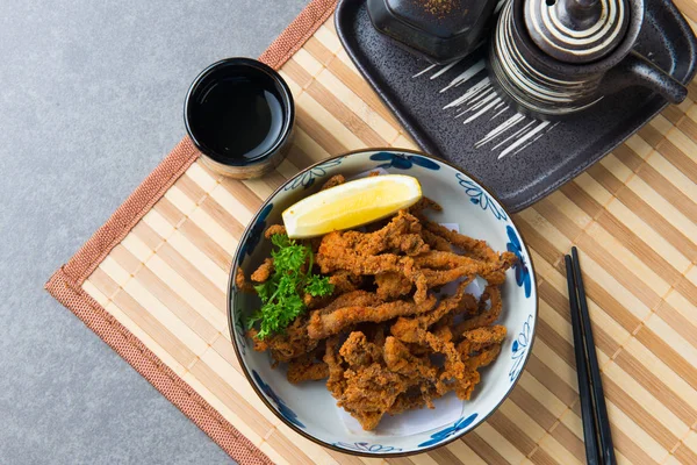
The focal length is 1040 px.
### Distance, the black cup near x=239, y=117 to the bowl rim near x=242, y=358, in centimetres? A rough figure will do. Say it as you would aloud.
Fifteen centimetres.

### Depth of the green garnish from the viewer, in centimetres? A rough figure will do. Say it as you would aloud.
Fifty-seven centimetres.

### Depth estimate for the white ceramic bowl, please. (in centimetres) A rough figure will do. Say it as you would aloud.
Sixty-one centimetres.

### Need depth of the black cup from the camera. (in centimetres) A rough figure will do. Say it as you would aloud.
Sixty-three centimetres.

